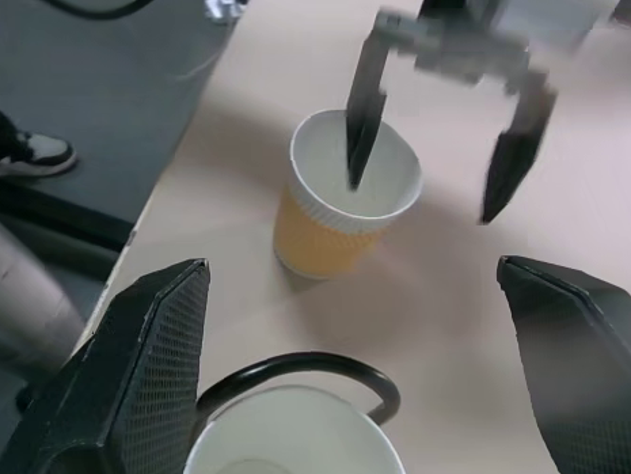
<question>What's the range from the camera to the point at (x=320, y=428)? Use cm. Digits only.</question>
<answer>21.0</answer>
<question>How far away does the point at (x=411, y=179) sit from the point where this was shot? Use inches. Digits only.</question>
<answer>10.9</answer>
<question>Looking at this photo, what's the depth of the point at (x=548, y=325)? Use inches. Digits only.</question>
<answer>3.3</answer>
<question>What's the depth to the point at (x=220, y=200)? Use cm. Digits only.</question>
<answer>34.6</answer>
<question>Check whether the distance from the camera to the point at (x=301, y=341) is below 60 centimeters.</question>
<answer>yes</answer>
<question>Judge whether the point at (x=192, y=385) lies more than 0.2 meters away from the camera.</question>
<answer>no</answer>
